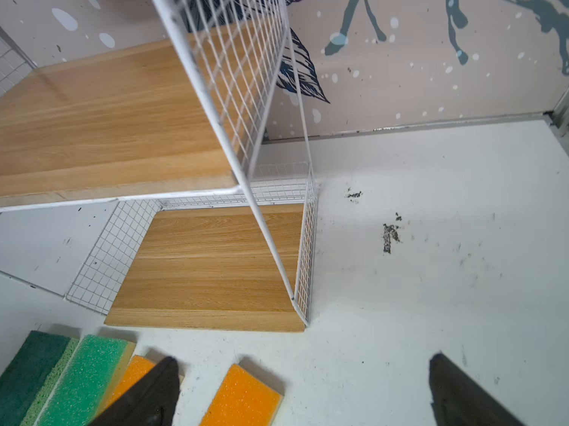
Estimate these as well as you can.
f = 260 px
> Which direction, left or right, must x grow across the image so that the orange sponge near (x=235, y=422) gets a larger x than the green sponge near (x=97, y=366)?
Right.
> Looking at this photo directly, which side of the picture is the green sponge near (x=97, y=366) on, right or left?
Left.
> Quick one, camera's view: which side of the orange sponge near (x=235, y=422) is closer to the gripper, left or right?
Right.
